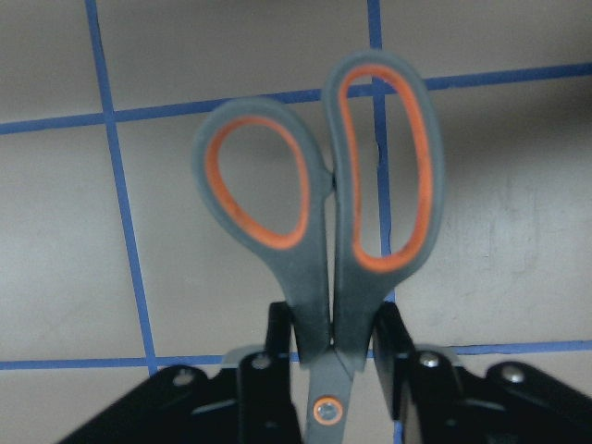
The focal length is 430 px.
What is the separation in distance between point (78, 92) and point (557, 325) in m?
0.47

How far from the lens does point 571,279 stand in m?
0.38

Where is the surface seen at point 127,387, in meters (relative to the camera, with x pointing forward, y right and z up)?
(0.436, -0.178, -0.168)

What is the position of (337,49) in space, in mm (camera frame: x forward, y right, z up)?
(355, 27, 140)

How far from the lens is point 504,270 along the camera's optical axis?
380 mm

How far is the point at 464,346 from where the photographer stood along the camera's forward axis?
1.299 ft

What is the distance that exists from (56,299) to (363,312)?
385 mm

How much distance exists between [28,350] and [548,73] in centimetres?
54.6

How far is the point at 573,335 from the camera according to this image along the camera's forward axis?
38.6 cm

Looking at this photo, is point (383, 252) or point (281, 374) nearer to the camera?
point (281, 374)

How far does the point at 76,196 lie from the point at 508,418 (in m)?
0.40

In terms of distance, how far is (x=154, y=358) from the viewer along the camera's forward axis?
42.7cm

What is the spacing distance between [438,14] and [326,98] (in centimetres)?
21.0

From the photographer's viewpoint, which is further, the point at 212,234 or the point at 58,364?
the point at 58,364

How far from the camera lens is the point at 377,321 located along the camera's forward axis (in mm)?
144

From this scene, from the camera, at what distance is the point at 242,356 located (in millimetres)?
113

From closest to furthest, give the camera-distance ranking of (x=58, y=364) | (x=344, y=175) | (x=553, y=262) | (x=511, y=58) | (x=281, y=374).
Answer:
(x=281, y=374), (x=344, y=175), (x=511, y=58), (x=553, y=262), (x=58, y=364)

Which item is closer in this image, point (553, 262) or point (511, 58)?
point (511, 58)

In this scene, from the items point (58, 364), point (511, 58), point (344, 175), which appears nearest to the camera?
point (344, 175)

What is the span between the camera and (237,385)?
107 millimetres

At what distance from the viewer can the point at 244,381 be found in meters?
0.10

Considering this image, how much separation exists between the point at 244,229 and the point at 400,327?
0.06 m

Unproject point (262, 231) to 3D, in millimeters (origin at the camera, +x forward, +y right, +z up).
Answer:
(144, -14, -4)
